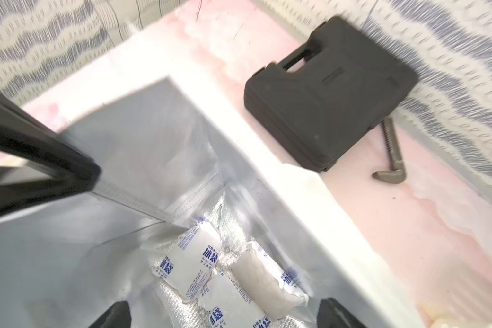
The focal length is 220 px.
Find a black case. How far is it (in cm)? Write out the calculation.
Position in the image: (318, 106)
Endpoints: (275, 138), (375, 43)
Span in the image = sqrt((375 - 275)^2 + (138 - 43)^2) = 138 px
Real span: about 22.9 cm
Distance = focal length * real span / span in the image = 220 * 22.9 / 138 = 36.5 cm
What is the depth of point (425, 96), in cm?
36.9
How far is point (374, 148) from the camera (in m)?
0.384
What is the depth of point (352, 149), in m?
0.385
